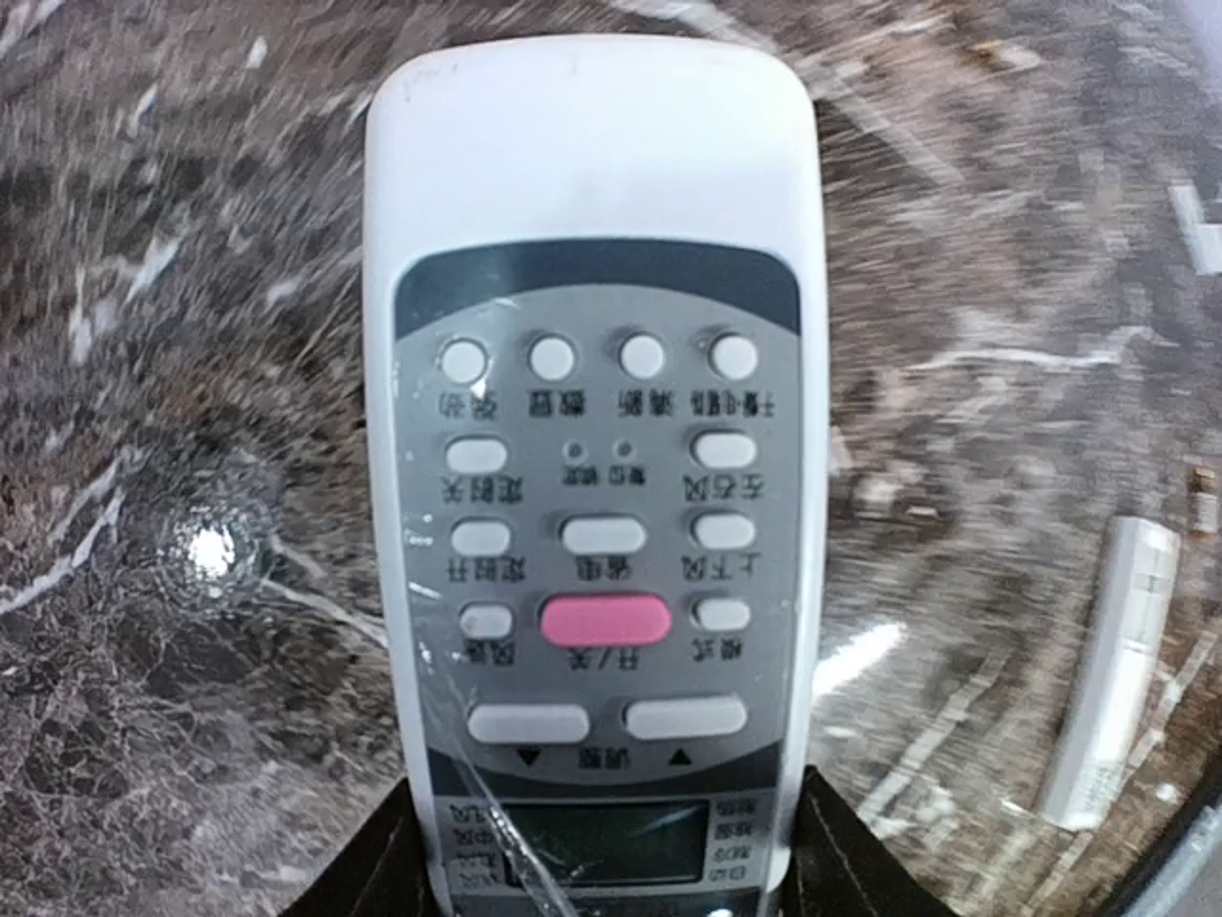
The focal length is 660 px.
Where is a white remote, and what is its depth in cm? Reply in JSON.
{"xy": [596, 291], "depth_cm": 6.6}
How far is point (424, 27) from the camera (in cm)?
16.6
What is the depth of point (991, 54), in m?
0.23
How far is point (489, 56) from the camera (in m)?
0.06
